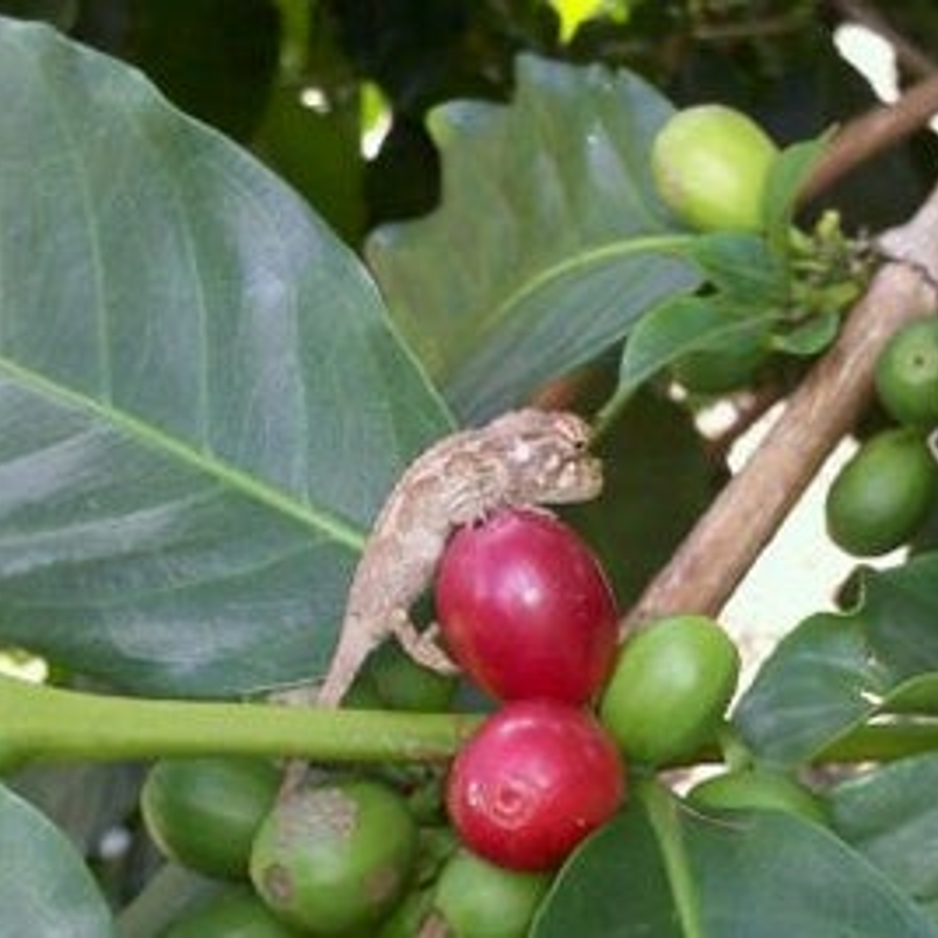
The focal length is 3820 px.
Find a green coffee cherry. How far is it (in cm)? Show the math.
Pixel: (670, 691)
Opposite edges: (628, 757), (712, 621)
Size in pixels = √((712 − 628)² + (757 − 621)²) = 160 px
Actual size ≈ 1.5 cm
Distance from the camera = focal length × actual size ÷ size in pixels = 3820 × 1.5 ÷ 160 = 35.8 cm
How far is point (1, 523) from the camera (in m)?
0.393
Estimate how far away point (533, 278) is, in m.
0.461
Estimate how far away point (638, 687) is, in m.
0.367
